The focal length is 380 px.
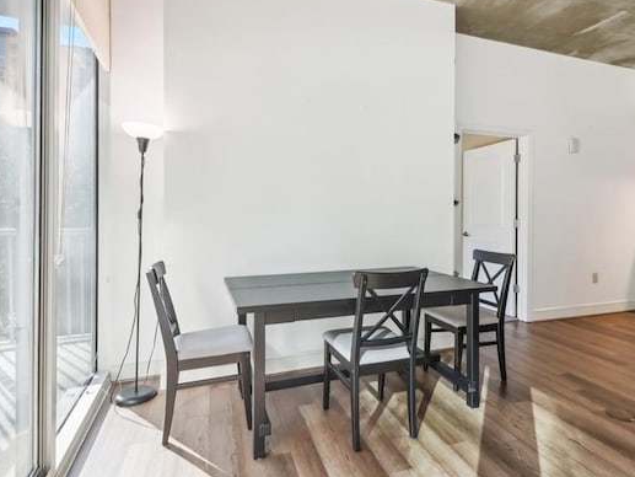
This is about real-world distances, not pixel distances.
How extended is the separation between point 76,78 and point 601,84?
17.7 ft

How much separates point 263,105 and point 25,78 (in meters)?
1.59

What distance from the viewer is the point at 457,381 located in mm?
2447

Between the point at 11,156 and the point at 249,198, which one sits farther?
the point at 249,198

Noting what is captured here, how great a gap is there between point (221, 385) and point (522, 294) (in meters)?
3.39

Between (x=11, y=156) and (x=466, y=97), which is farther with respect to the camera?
(x=466, y=97)

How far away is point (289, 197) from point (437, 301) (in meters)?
1.37

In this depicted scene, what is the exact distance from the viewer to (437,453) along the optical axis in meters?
1.91

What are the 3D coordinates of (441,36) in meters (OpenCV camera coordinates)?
(1.11, -1.81, 3.30)

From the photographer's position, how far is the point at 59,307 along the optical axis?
2147mm

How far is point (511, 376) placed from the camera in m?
2.80

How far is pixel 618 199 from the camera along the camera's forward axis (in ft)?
14.9

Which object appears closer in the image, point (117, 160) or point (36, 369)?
point (36, 369)

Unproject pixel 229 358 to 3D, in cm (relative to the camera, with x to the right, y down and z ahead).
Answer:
(-48, 65, 214)

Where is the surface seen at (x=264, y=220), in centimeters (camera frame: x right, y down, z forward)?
(-39, -14, 291)

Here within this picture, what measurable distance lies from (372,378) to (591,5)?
3.76 m

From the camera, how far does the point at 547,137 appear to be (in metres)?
4.19

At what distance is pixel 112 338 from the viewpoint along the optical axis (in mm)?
2829

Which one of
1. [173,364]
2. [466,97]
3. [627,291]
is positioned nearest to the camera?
[173,364]

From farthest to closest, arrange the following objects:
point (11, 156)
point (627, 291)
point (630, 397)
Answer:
point (627, 291), point (630, 397), point (11, 156)

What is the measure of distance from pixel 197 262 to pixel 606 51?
492cm

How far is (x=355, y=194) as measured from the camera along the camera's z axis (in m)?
3.11

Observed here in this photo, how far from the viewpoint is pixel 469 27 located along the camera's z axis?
3.70 m
